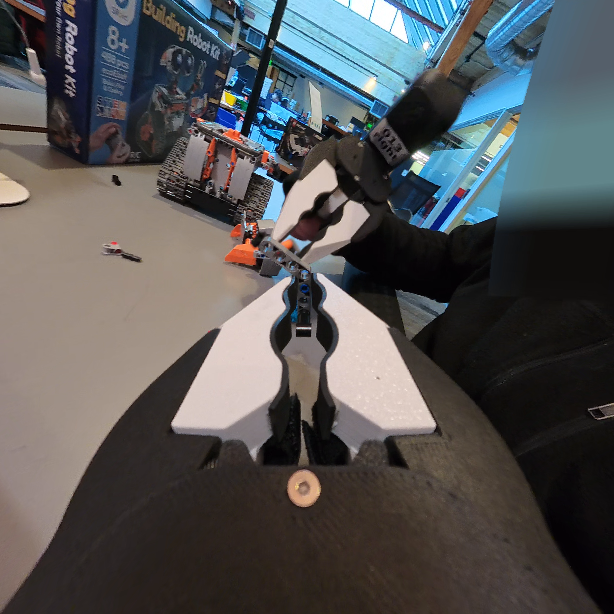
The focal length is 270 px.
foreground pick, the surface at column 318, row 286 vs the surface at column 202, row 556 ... The surface at column 202, row 556.
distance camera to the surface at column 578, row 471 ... 181 millimeters.
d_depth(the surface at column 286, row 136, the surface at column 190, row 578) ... 1900 millimeters.
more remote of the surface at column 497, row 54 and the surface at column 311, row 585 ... The surface at column 497, row 54.
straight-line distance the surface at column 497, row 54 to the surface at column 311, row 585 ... 5310 millimeters.
